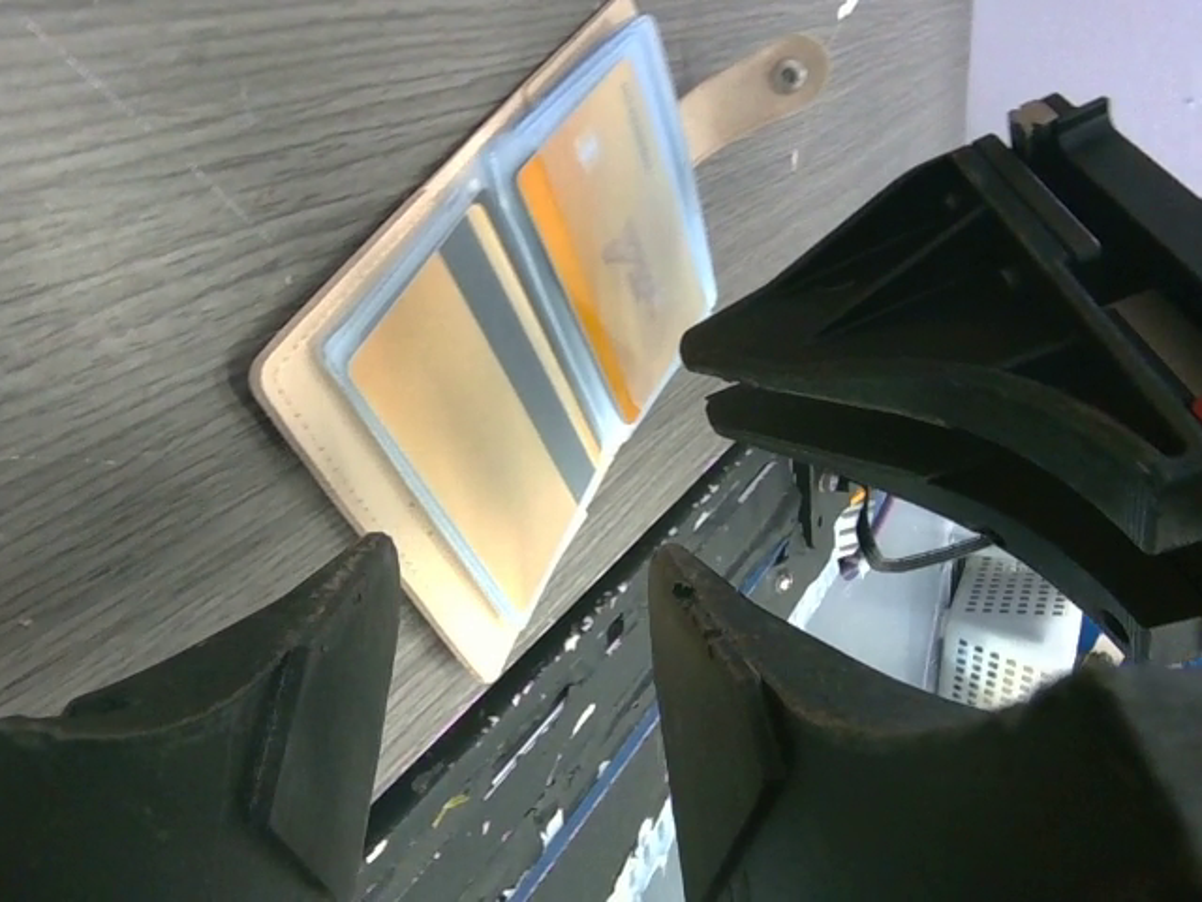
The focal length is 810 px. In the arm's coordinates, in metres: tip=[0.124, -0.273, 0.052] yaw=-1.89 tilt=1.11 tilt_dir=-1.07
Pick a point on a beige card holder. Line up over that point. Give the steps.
Beige card holder: pixel (757, 93)
Spot straight below the gripper: (368, 523)
Gap right in the image ≈ 0.137 m
Gap up in the image ≈ 0.113 m
Image right, in the arm's axes = (cos(yaw), sin(yaw)) = (cos(-1.89), sin(-1.89)) = (-0.314, -0.949)
Image up, in the arm's axes = (-sin(yaw), cos(yaw)) = (0.949, -0.314)
Move = gap right × image right + gap up × image up = 0.137 × (-0.314, -0.949) + 0.113 × (0.949, -0.314) = (0.064, -0.165) m
Target = tip + move = (0.124, -0.273) + (0.064, -0.165) = (0.188, -0.438) m
Length of the move = √(0.064² + (-0.165)²) = 0.177 m
Lined up before the move (within 0.02 m)? 0.177 ≥ 0.02, so no
